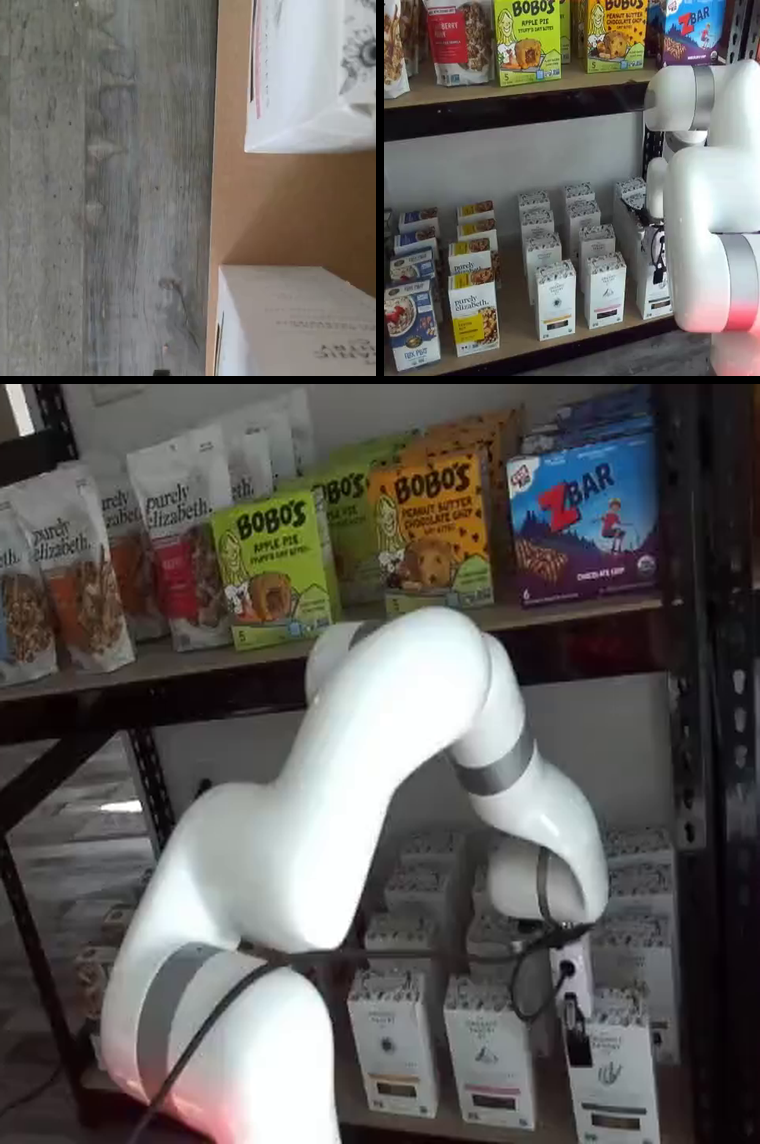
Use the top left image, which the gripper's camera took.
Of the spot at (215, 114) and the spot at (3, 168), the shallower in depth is the spot at (215, 114).
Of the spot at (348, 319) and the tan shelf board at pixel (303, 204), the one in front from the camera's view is the spot at (348, 319).
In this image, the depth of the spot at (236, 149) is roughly 0.297 metres.
